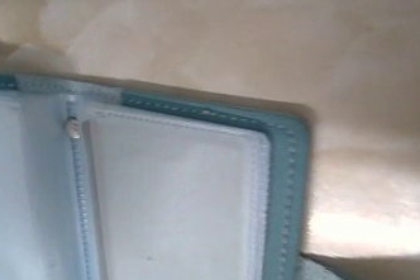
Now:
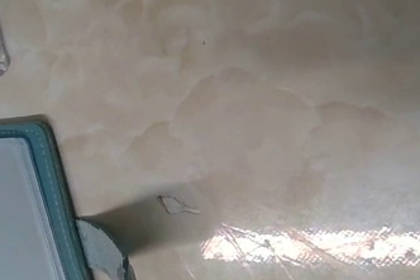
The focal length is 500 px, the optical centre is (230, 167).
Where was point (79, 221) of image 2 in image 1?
[305, 259]
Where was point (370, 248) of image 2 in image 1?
out of view
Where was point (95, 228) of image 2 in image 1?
[337, 277]
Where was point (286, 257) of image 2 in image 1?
out of view
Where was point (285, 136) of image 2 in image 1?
out of view
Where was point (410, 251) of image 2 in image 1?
out of view
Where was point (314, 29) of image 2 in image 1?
out of view
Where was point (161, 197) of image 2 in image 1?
out of view
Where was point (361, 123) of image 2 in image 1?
out of view
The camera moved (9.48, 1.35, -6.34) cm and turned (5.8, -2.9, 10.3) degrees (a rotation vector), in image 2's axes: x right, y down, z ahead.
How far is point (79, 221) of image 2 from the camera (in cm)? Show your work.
In image 1: (305, 259)
Lens distortion: small
With the camera's turn undone = (305, 259) rotated by (-5.8, 2.9, -10.3) degrees = (353, 296)
Parallax in x = 353 − 79 = 274 px
Pixels from centre = 353 − 230 = 123 px
Depth = (focal length × move right − pixels from centre × move ahead) / parallax = (500 × 9.48 − 123 × (-6.34)) / 274 = (4740 − (-779.82)) / 274 = 5519.82 / 274 = 20.1 cm
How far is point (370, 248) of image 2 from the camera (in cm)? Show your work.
In image 1: out of view, so can't triangulate
Depth ≈ 15.1 cm
